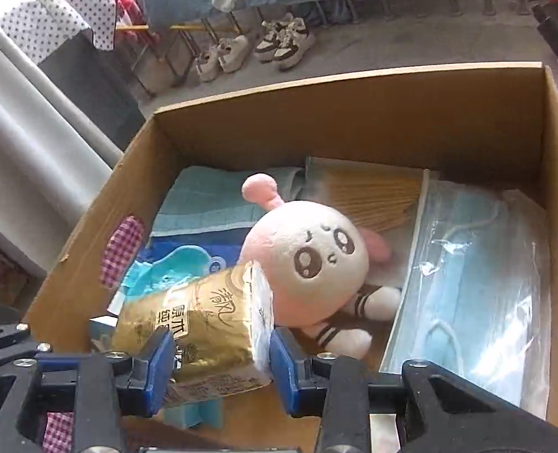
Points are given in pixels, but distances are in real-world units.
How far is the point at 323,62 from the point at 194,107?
4.077ft

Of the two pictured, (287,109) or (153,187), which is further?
(153,187)

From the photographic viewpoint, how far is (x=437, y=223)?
30.3 cm

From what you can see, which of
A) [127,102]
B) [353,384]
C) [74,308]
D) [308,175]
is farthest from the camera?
[127,102]

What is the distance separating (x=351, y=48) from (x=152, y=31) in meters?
0.992

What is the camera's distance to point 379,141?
34.6cm

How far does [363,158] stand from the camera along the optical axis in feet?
1.201

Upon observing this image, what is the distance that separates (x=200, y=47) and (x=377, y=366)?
1981 millimetres

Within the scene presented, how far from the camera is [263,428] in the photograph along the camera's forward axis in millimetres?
254

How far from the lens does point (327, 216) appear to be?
28.9 centimetres

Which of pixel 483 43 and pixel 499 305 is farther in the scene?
pixel 483 43

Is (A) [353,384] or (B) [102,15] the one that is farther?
(B) [102,15]

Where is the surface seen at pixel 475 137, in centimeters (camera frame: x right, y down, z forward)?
(16.0, -7.1, 30.4)

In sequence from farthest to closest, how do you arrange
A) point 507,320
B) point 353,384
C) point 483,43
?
point 483,43
point 507,320
point 353,384

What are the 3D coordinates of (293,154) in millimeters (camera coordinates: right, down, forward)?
(14, -67, 392)

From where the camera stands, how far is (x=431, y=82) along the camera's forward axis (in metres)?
0.285

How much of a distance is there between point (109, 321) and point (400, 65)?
1286mm

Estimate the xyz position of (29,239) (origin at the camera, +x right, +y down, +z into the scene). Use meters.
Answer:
(-0.769, 0.038, 1.131)

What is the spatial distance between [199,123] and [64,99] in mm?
965

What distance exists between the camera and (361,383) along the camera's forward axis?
8.5cm

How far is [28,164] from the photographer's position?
3.307 ft

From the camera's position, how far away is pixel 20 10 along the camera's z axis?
107.6cm

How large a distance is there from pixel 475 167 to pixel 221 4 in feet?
5.504
